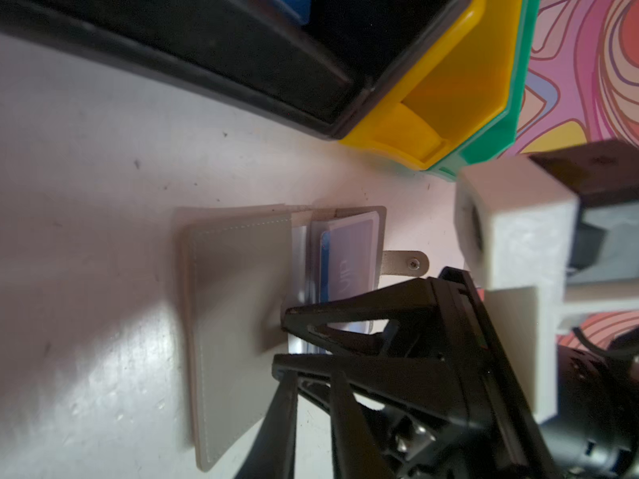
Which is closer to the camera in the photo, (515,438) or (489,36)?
(515,438)

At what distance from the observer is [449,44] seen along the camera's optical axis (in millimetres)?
100

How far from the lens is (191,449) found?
0.404 feet

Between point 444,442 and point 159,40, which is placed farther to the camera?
point 444,442

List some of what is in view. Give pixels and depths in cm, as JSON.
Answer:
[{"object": "blue credit card", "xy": [346, 265], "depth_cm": 17.9}]

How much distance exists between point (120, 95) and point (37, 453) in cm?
10.5

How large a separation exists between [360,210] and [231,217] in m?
0.11

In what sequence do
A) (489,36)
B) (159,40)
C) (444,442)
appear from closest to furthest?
1. (159,40)
2. (444,442)
3. (489,36)

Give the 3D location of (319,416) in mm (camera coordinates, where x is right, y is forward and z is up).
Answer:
(0, 213, -131)

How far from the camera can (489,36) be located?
0.18m

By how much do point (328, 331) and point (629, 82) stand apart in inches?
26.80

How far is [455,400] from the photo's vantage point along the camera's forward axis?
10.2 centimetres

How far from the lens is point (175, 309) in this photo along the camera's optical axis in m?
0.11

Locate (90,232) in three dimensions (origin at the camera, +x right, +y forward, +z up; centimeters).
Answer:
(-7.1, 8.1, 0.2)

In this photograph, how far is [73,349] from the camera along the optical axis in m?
0.08

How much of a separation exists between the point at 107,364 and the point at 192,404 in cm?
4.4

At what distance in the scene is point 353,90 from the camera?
102 mm

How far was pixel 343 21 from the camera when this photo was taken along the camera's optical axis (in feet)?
0.35
